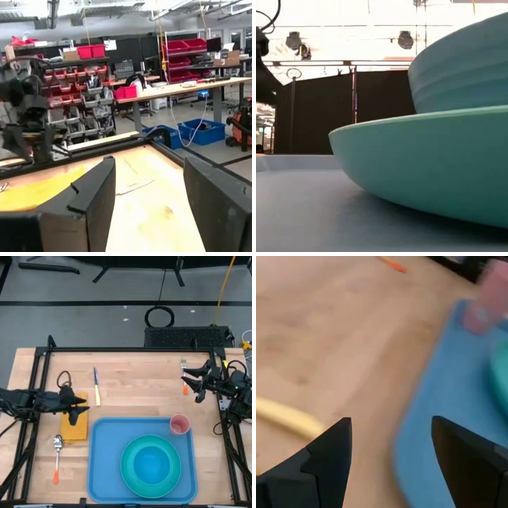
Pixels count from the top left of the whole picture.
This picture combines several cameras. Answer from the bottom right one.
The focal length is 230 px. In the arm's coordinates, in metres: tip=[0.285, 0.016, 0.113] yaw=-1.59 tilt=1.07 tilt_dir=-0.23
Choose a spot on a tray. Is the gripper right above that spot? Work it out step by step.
Tray: pixel (420, 441)
Where the gripper would land: (333, 487)
Gap right in the picture ~ 0.091 m
Gap up in the picture ~ 0.054 m
Picture right, in the arm's axes = (cos(yaw), sin(yaw)) = (cos(-1.59), sin(-1.59)) = (-0.019, -1.000)
Picture up, in the arm's axes = (-sin(yaw), cos(yaw)) = (1.000, -0.019)
Move = gap right * picture right + gap up * picture up = 0.091 * (-0.019, -1.000) + 0.054 * (1.000, -0.019) = (0.052, -0.092) m
Goal = tip + move = (0.285, 0.016) + (0.052, -0.092) = (0.337, -0.076) m
Distance to move = sqrt(0.052**2 + (-0.092)**2) = 0.106 m
Lined up (within 0.02 m)? 0.106 >= 0.02, so no
